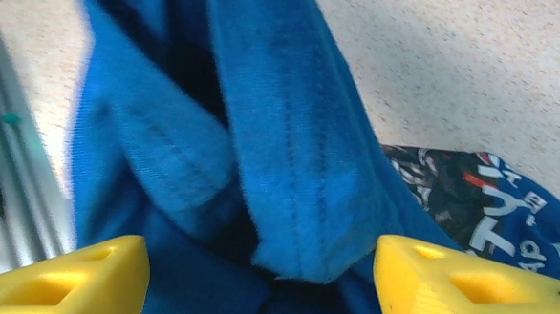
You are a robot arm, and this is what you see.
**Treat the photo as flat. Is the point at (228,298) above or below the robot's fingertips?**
below

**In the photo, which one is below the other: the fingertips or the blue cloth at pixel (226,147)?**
the fingertips

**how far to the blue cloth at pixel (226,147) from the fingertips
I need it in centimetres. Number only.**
3

